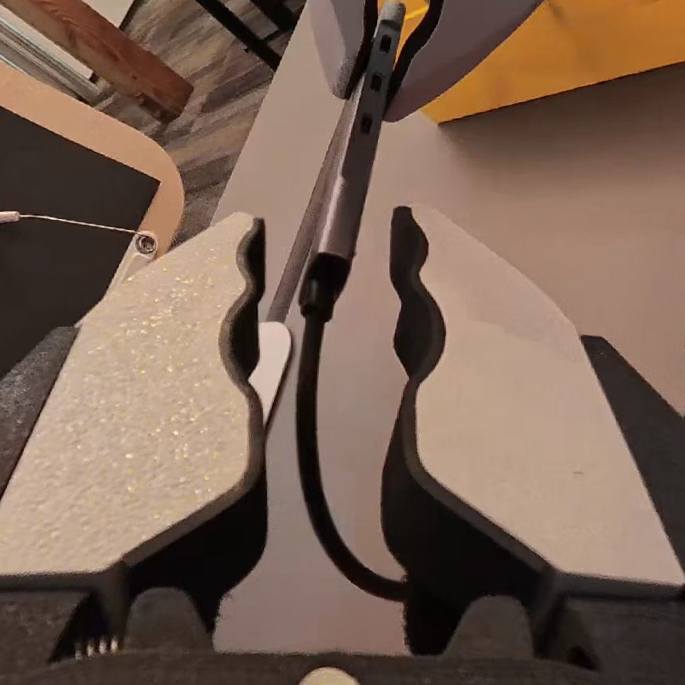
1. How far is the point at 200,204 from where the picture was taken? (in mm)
approximately 2462 mm
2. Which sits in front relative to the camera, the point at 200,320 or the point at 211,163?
the point at 200,320
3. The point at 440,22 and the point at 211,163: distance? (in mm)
approximately 2544 mm
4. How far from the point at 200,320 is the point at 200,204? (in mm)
approximately 2489 mm
